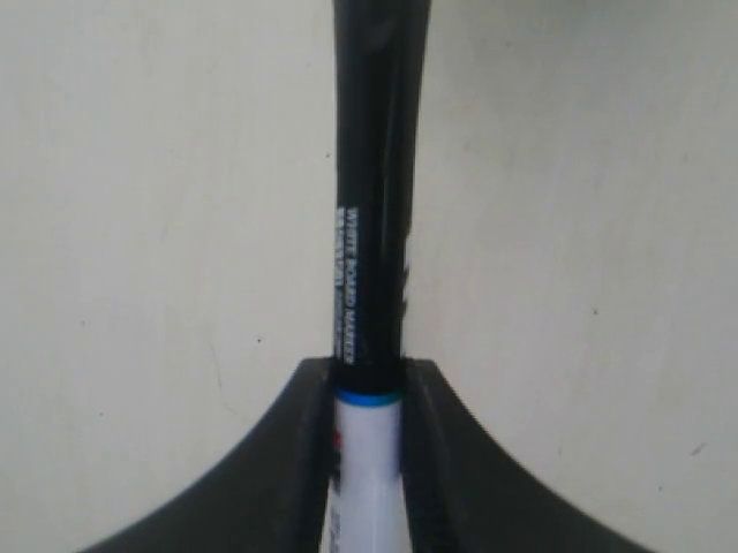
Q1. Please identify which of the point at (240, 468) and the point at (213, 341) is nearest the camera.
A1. point at (240, 468)

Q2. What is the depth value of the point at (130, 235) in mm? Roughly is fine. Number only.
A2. 206

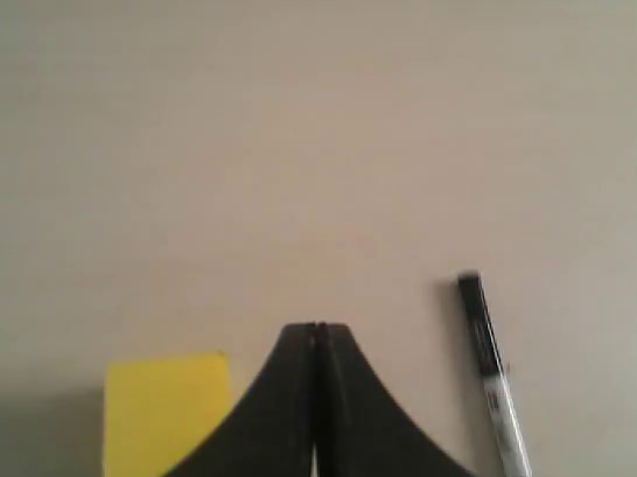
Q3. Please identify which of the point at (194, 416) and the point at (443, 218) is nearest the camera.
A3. point at (194, 416)

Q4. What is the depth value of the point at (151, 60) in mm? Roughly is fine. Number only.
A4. 477

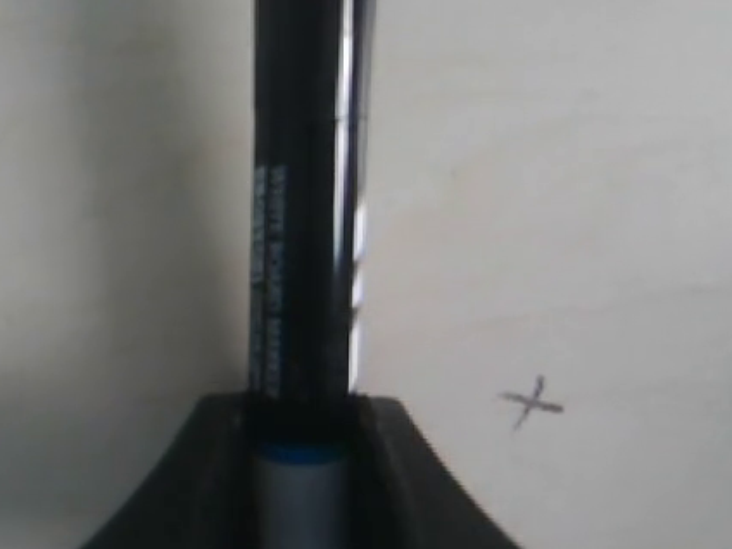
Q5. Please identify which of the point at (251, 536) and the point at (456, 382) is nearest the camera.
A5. point at (251, 536)

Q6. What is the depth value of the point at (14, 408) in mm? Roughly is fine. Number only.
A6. 122

